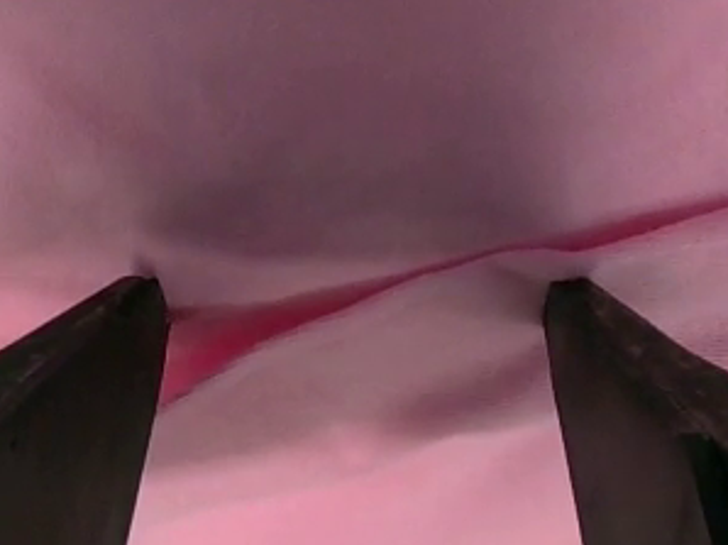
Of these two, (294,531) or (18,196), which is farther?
(294,531)

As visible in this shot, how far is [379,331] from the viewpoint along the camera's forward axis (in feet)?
0.503

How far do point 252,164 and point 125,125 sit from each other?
18 millimetres

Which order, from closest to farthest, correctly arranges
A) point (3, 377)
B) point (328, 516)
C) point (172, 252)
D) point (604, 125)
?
point (3, 377) → point (604, 125) → point (172, 252) → point (328, 516)

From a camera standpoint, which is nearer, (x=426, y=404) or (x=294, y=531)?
(x=426, y=404)

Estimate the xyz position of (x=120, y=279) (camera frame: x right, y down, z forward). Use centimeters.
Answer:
(-3.7, 0.1, 14.6)

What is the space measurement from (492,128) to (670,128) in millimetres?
24

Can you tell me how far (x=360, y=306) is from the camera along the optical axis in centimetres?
15.1

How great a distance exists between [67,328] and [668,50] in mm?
82

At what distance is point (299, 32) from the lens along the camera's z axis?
11.8cm

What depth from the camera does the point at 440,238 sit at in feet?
0.464

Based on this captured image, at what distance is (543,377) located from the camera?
161mm

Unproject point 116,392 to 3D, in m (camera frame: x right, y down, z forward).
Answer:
(-0.033, 0.016, 0.130)

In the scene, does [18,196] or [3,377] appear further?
[18,196]

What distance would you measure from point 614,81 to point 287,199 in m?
0.048

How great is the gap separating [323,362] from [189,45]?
6.1 cm

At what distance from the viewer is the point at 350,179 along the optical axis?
0.440 ft

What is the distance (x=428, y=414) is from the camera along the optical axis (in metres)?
0.167

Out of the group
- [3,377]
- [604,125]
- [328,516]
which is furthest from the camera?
[328,516]

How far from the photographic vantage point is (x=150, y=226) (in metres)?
0.143

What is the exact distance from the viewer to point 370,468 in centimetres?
18.0

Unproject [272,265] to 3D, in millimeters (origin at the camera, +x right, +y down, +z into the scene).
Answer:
(-14, -1, 147)

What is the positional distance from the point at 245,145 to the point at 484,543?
0.337ft
